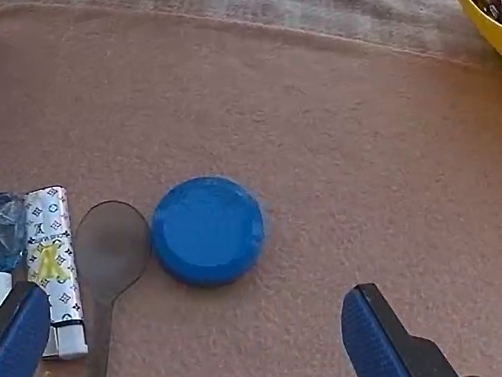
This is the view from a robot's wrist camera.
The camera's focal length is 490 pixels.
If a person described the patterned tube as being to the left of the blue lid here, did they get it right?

yes

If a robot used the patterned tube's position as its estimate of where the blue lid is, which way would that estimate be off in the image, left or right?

left

